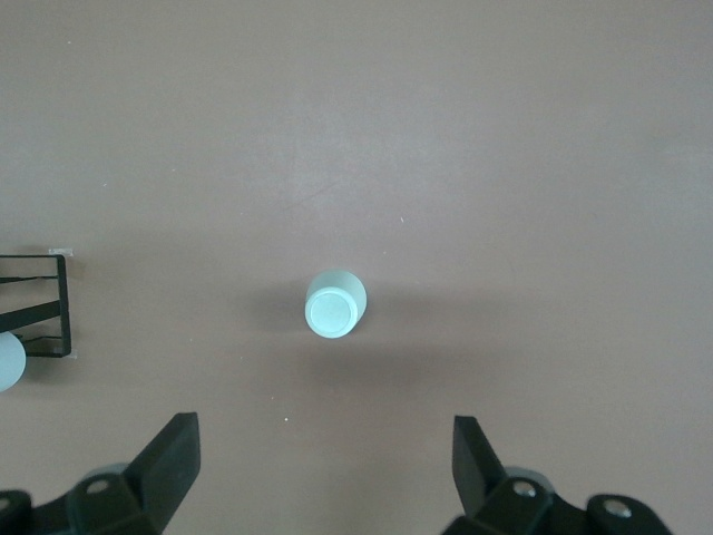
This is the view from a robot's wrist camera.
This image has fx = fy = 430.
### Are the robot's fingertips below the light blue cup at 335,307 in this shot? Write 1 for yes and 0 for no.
1

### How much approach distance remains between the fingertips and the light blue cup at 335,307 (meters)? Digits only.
0.296

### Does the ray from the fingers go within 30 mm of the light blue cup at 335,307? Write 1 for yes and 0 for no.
1

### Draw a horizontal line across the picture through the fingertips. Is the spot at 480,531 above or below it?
below

